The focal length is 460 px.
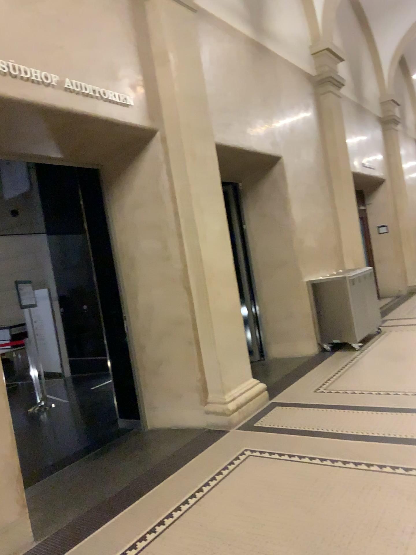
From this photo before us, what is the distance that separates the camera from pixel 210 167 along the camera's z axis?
439 centimetres

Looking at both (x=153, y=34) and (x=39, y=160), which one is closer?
(x=39, y=160)

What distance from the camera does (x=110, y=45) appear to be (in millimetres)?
3775

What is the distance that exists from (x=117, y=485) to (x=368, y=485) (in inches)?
67.1

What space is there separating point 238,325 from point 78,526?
2273 mm

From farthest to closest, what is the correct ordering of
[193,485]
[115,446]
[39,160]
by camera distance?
[115,446], [39,160], [193,485]

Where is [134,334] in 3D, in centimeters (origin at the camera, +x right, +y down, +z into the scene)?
(-69, 59, 438)

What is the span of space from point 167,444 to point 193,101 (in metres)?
3.08

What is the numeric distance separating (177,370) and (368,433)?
5.63ft

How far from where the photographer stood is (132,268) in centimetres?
435

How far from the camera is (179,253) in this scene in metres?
4.21

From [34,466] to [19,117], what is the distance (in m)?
2.61

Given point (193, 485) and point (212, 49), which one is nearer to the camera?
point (193, 485)

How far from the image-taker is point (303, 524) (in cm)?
248

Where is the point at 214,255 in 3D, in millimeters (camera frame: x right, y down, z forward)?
(71, -147, 4359)

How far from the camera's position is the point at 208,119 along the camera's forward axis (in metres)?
4.57

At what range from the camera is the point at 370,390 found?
4.42 m

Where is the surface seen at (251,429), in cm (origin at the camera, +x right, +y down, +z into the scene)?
(38, 134, 393)

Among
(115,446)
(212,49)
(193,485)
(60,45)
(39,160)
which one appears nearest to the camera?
(193,485)

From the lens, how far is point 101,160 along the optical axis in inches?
167

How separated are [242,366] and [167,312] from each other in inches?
37.2

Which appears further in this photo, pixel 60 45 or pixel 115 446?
pixel 115 446

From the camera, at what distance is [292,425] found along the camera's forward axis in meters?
3.88
